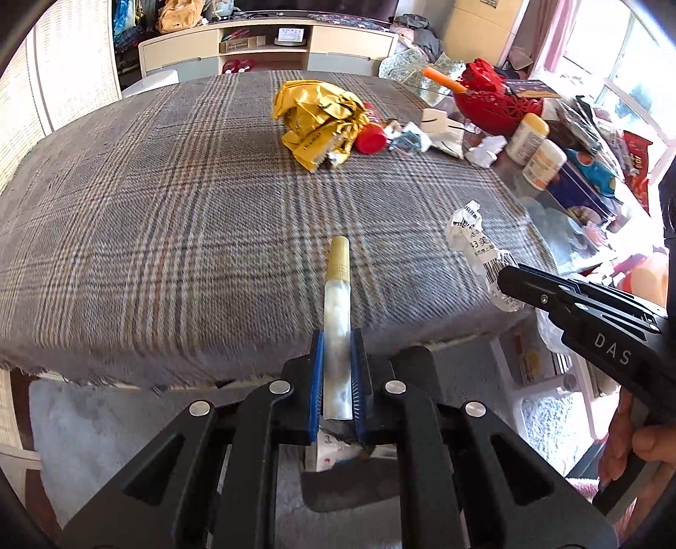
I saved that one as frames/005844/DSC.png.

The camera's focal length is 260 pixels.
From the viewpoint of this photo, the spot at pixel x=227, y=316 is 14.9 centimetres away.
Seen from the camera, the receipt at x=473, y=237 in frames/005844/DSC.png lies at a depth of 15.8 centimetres.
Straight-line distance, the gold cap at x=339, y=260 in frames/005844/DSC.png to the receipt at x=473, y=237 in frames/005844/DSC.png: 9.4 centimetres.
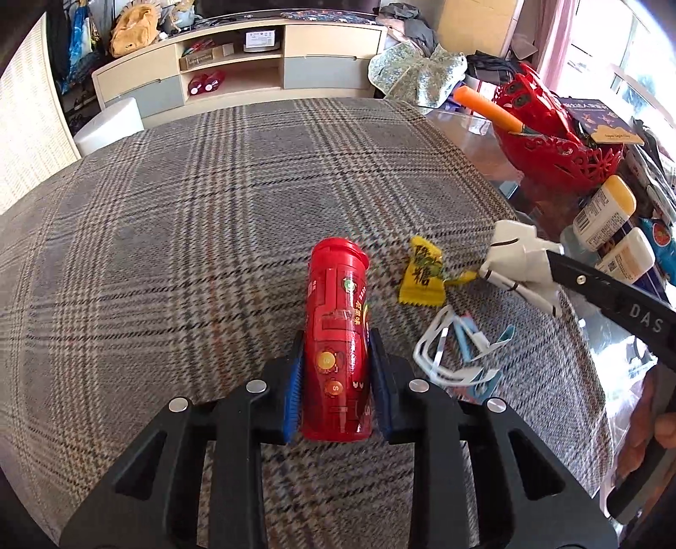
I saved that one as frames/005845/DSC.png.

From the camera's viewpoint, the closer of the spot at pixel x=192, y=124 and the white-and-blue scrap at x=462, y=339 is the white-and-blue scrap at x=462, y=339.
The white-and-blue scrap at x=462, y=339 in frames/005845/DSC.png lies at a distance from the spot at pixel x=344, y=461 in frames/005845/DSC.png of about 9.5 centimetres.
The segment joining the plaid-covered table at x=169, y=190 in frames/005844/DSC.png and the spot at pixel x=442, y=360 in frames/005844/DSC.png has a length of 60.8 centimetres.
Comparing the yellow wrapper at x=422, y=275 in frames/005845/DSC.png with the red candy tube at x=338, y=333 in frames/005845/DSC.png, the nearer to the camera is the red candy tube.
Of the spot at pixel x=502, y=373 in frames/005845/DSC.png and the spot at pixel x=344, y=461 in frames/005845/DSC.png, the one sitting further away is the spot at pixel x=502, y=373 in frames/005845/DSC.png.
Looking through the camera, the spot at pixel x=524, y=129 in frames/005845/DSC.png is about 21.4 centimetres away.
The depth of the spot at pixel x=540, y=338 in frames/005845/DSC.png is 14.4 centimetres.
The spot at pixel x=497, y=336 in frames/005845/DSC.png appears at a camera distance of 14.3 centimetres.
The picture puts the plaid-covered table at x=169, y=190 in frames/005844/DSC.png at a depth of 19.4 centimetres.
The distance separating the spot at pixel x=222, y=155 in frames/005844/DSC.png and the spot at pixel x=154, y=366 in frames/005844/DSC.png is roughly 20.8 centimetres.
